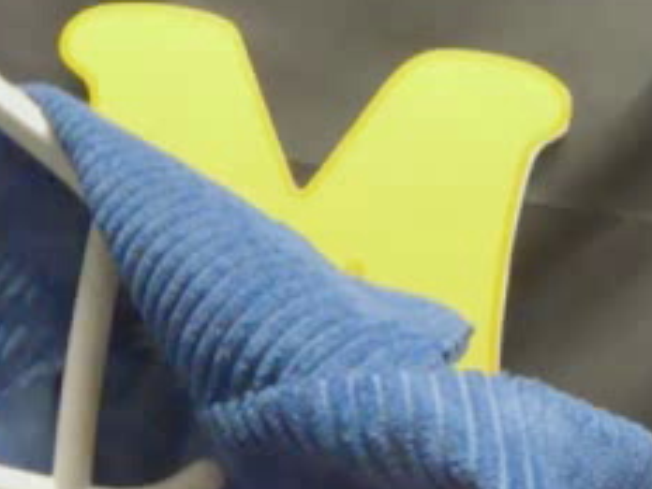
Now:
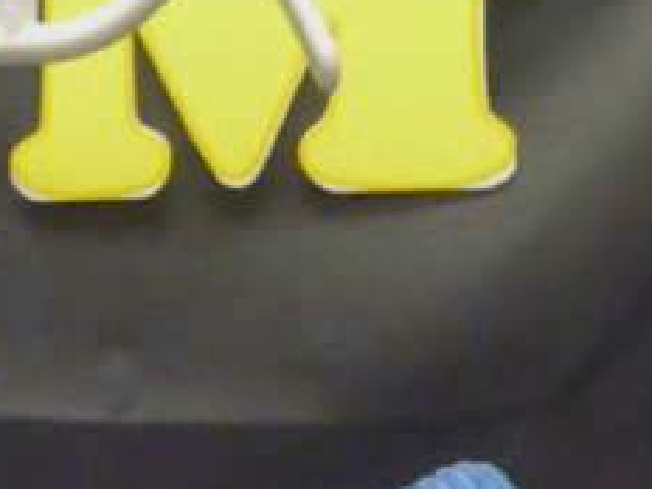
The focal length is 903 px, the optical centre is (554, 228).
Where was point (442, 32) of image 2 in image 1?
[465, 299]
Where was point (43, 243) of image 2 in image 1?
hidden
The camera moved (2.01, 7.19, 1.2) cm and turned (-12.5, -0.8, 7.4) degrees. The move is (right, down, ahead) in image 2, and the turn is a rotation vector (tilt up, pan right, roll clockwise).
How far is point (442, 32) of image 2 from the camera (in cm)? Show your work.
Match in image 1: (465, 299)
Lens distortion: too large to triangulate
Estimated depth ≈ 57.9 cm
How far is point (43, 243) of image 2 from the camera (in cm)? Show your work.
Match in image 1: hidden, so can't triangulate
Estimated depth ≈ 54.1 cm
